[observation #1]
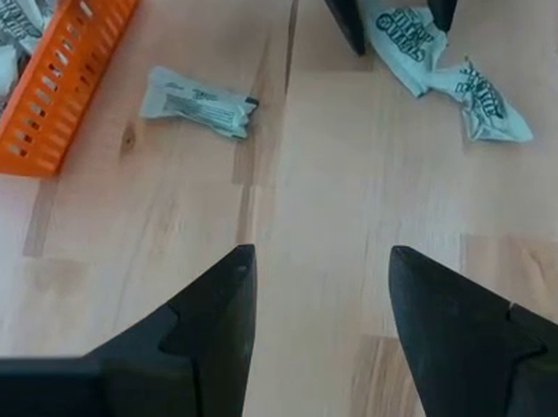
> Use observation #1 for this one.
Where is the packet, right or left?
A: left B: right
A
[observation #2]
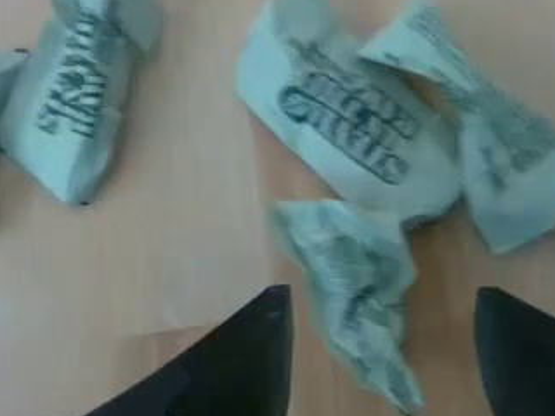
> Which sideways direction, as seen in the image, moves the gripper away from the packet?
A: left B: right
B
